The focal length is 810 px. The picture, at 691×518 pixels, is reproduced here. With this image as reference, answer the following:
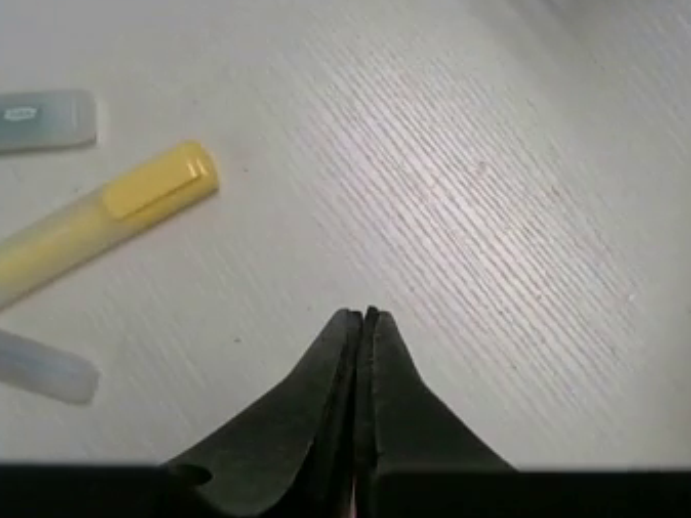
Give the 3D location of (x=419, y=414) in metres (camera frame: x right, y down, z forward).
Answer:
(0.009, 0.019, 0.096)

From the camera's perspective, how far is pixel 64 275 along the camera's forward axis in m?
0.34

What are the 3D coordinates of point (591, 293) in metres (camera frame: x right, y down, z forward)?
(0.104, 0.015, 0.333)

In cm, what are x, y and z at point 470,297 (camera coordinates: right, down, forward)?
(5.3, 1.6, 33.5)

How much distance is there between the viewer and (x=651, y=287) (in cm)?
33.3

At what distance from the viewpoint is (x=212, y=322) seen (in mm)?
337

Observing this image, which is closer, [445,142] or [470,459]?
[470,459]

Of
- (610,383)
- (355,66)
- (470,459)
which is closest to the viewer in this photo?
(470,459)

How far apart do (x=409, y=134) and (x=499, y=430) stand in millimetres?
131

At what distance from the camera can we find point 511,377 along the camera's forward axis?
1.082ft

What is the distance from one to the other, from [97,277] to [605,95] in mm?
231

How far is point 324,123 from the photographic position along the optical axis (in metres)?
0.35

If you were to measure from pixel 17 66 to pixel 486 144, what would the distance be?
8.11 inches

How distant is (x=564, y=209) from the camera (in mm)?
338

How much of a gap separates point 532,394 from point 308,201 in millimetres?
123

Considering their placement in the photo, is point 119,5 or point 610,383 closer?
point 610,383

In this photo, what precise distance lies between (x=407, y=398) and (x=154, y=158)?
0.840ft

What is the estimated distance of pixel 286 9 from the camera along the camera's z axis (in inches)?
13.94

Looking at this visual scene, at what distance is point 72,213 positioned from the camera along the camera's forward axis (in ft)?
1.09

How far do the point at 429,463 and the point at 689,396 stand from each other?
0.28 m

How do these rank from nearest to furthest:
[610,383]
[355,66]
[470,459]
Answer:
[470,459], [610,383], [355,66]

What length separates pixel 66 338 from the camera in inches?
13.32

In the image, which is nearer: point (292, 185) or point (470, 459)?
point (470, 459)
